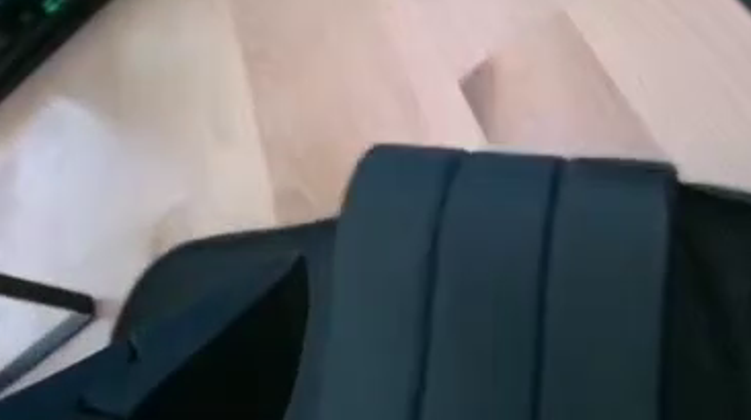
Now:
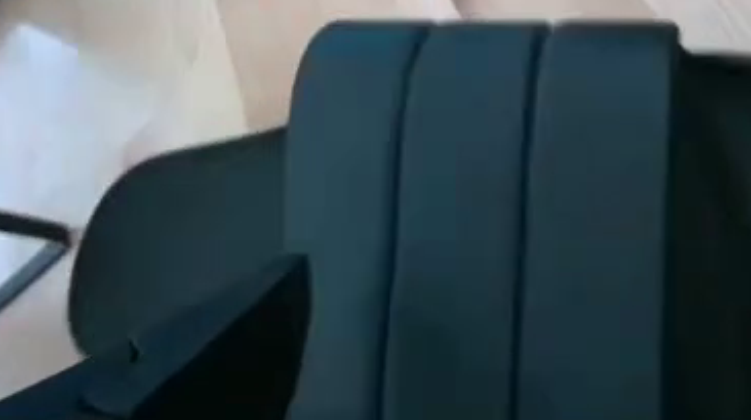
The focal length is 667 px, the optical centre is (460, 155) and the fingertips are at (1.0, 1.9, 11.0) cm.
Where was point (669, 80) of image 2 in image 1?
[663, 217]
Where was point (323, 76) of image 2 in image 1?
[369, 191]
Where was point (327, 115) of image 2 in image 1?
[371, 228]
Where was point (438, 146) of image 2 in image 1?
[461, 261]
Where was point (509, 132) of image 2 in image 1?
[525, 253]
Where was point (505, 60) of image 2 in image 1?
[529, 186]
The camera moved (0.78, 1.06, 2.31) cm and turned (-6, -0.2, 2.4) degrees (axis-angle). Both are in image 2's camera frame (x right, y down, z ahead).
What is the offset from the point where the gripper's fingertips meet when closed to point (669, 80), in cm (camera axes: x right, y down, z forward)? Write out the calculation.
Match in image 1: (663, 217)
Lens distortion: small
Without the rotation = (663, 217) rotated by (6, 0.2, -2.4) degrees = (666, 138)
Parallax in y = 138 - 80 = 58 px
Pixels from centre = 138 - 155 = -17 px
Depth = (focal length · move down - pixels from centre · move ahead) / parallax = (667 · 1.06 - (-17) · 2.31) / 58 = (707.02 - (-39.27)) / 58 = 746.29 / 58 = 12.9 cm
Right of the camera = (x - centre x) · depth / focal length = (669 - 460) · 12.9 / 667 = 4.0 cm
Down from the camera = (y - centre y) · depth / focal length = (80 - 155) · 12.9 / 667 = -1.5 cm
From the fingertips = (right, down, depth) - fingertips = (4.0, -1.5, 12.9) - (1.0, 1.9, 11.0) = (3.0, -3.4, 1.9) cm
Between the fingers? no
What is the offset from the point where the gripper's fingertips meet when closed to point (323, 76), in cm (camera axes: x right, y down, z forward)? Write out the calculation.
Match in image 1: (369, 191)
Lens distortion: small
Without the rotation = (369, 191) rotated by (6, 0.2, -2.4) degrees = (372, 125)
Parallax in x = 372 - 323 = 49 px
Pixels from centre = 372 - 460 = -88 px
Depth = (focal length · move right - pixels from centre · move ahead) / parallax = (667 · 0.78 - (-88) · 2.31) / 49 = (520.26 - (-203.28)) / 49 = 723.54 / 49 = 14.8 cm
Right of the camera = (x - centre x) · depth / focal length = (323 - 460) · 14.8 / 667 = -3.0 cm
Down from the camera = (y - centre y) · depth / focal length = (76 - 155) · 14.8 / 667 = -1.8 cm
From the fingertips = (right, down, depth) - fingertips = (-3.0, -1.8, 14.8) - (1.0, 1.9, 11.0) = (-4.0, -3.7, 3.8) cm
Between the fingers? no
